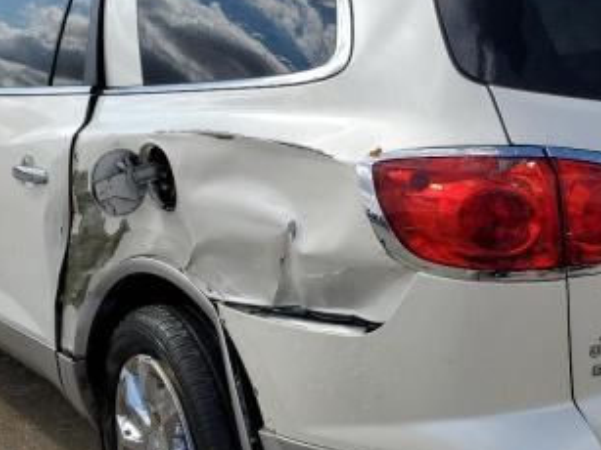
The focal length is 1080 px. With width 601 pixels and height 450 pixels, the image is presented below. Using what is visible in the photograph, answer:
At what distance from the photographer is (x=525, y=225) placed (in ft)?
6.53

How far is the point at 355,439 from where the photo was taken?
2140 millimetres

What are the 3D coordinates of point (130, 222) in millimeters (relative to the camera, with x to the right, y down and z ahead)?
(-435, -7, 2775)

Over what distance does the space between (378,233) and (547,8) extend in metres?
0.60

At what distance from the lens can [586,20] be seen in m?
2.24

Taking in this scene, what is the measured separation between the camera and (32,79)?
3460 mm

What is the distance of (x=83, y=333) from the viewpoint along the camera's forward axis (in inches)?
120

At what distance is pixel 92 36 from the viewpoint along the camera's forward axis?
3169 millimetres

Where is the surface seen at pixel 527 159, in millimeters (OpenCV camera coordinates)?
(424, -122, 2005)

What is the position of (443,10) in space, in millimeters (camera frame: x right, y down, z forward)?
(290, -434, 2191)

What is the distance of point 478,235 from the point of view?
78.5 inches

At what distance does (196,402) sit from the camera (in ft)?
8.22

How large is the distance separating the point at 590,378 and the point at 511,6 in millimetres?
767

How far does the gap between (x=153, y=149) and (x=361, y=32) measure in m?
0.68

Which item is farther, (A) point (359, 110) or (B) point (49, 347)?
(B) point (49, 347)

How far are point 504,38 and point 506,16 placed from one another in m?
0.06

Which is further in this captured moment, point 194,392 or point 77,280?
point 77,280

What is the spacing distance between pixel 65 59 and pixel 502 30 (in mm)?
1587

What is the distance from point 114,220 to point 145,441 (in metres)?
0.59

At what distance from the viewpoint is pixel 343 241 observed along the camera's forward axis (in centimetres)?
212
